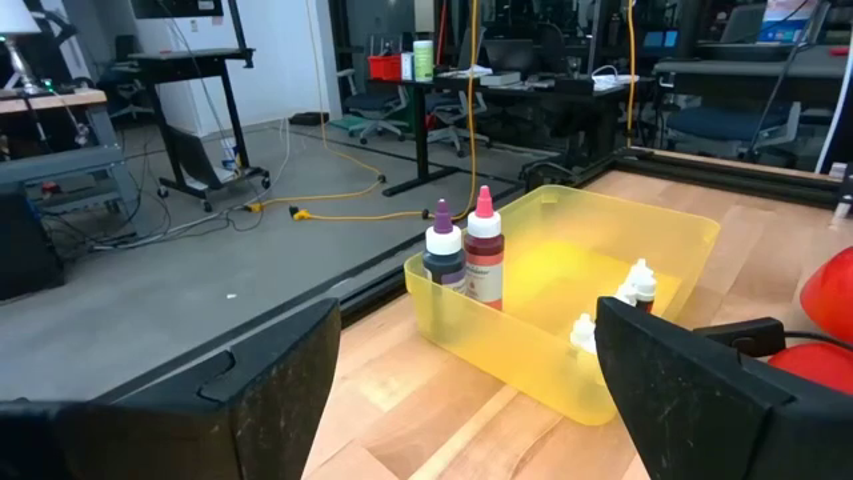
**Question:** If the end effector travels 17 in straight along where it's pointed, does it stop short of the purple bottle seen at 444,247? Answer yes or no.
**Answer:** No.

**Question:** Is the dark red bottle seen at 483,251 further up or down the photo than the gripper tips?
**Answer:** Up.

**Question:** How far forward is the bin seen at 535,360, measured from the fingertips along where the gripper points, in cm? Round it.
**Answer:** 15 cm.

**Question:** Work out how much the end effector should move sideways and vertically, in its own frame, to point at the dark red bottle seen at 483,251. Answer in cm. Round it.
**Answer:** Right by 3 cm and down by 7 cm.

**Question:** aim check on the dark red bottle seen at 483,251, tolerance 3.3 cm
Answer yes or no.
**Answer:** No.

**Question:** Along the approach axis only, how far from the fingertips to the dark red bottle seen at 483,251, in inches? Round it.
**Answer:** 9 in.

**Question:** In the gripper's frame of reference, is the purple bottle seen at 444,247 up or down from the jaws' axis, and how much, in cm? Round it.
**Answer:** Down by 6 cm.

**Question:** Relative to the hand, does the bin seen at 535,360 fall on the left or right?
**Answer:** Right.

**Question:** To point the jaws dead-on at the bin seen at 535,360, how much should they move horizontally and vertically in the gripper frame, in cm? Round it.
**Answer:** Right by 6 cm and down by 12 cm.

